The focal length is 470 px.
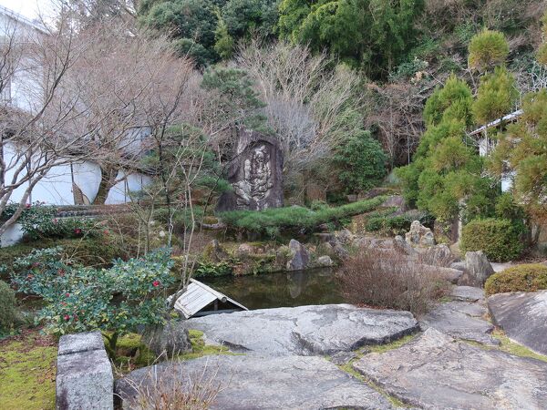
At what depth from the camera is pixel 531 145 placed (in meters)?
7.48

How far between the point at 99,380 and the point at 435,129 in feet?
34.8

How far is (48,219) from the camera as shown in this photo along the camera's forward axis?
9.55m

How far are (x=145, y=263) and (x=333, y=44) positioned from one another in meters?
17.9

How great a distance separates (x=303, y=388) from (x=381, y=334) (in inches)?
58.6

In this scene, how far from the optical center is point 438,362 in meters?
3.58

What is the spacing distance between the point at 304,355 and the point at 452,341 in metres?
1.30

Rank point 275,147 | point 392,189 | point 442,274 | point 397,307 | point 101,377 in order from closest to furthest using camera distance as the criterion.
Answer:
1. point 101,377
2. point 397,307
3. point 442,274
4. point 275,147
5. point 392,189

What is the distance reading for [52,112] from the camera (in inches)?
387

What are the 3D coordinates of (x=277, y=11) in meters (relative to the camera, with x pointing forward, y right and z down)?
(20.91, 0.19, -8.69)

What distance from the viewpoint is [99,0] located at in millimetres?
17322

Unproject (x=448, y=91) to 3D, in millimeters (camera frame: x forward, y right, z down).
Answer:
(11472, 4324, -2810)

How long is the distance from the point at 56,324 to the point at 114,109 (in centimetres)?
228

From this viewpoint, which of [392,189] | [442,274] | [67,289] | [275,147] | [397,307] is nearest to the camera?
[67,289]

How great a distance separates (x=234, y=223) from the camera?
12479 mm

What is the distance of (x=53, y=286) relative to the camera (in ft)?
12.4

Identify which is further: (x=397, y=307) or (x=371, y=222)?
(x=371, y=222)

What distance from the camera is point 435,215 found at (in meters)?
12.4

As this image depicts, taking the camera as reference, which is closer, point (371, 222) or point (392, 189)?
point (371, 222)

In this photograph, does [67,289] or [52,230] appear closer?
[67,289]

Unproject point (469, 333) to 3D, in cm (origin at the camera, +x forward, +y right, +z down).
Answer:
(456, 194, 127)

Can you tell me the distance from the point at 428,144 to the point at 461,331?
32.2 ft

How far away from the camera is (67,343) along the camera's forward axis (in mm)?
3096
